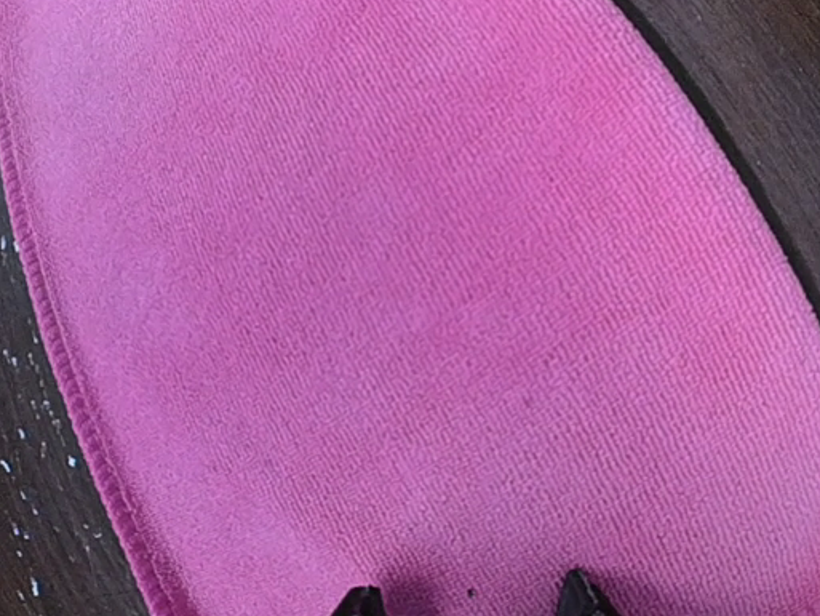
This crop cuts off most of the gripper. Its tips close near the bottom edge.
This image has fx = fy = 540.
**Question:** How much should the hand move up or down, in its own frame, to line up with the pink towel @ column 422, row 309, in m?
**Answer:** The gripper should go 0.050 m up.

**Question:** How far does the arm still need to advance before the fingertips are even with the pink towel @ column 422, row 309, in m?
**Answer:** It's 0.028 m.

